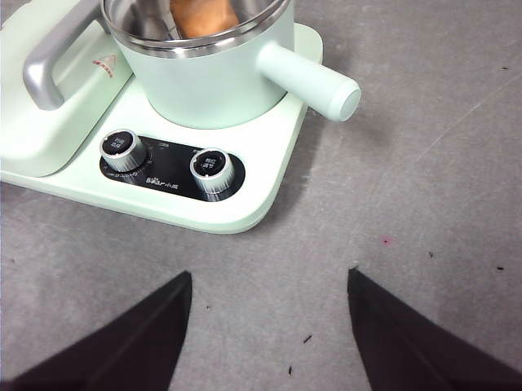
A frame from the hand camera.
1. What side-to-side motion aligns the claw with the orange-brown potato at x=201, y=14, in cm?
Left 5.4 cm.
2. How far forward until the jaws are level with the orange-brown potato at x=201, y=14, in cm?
22.5 cm.
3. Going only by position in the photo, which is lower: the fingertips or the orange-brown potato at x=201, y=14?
The fingertips.
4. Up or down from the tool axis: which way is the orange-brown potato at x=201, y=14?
Up.
